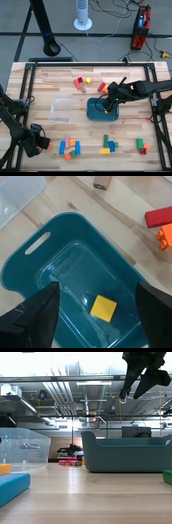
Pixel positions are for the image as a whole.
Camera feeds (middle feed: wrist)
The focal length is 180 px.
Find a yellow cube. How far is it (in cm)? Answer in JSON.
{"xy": [103, 306], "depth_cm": 25.7}
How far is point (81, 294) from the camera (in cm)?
29.7
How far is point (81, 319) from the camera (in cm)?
28.9
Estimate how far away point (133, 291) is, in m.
0.277
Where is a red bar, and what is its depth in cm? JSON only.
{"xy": [171, 213], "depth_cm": 28.4}
